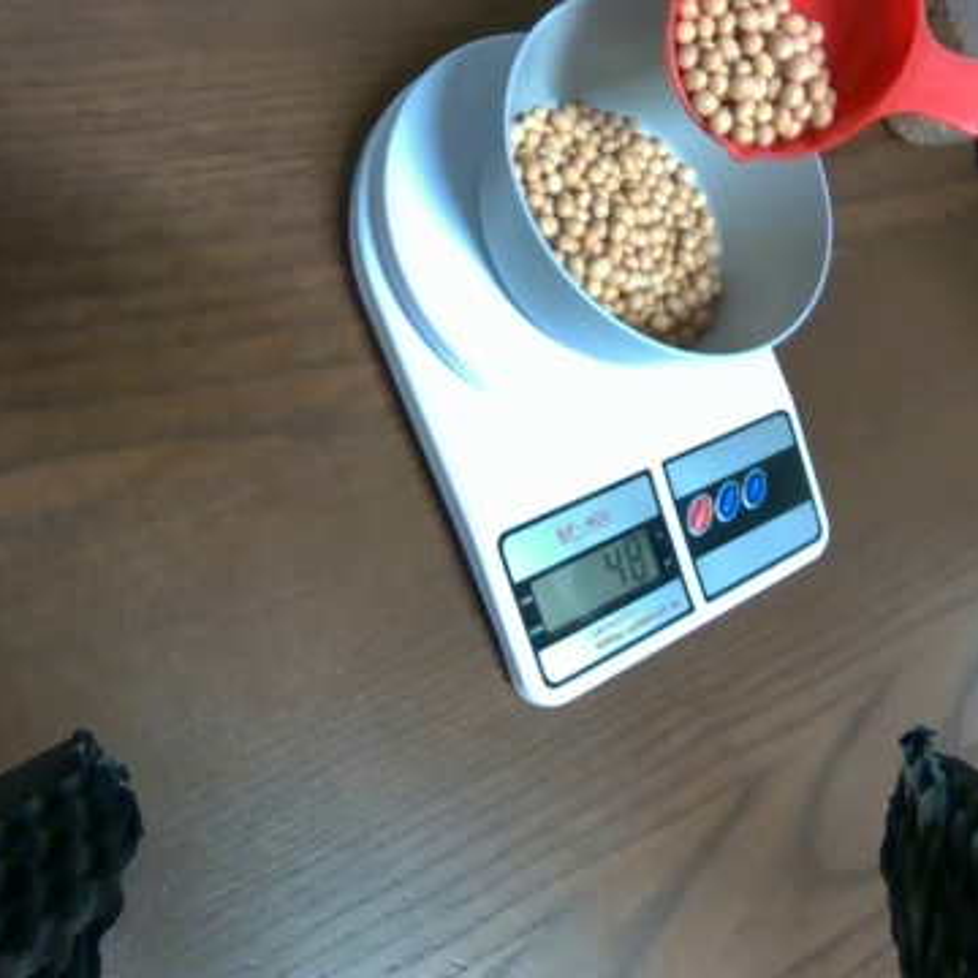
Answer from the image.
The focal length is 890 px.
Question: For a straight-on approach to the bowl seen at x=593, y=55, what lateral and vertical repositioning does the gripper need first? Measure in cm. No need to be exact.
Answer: right: 3; up: 7

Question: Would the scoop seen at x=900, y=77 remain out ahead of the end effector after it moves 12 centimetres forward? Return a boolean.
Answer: true

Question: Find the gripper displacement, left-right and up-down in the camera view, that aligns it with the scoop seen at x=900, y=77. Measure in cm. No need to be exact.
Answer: right: 10; up: 7

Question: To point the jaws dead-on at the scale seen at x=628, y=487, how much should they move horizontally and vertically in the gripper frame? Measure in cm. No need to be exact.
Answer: right: 4; down: 7

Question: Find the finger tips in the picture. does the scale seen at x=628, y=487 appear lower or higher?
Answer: higher

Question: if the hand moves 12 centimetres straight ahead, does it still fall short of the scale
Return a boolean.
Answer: true

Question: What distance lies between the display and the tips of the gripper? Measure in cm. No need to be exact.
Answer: 22

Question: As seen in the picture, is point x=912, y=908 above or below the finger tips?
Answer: below

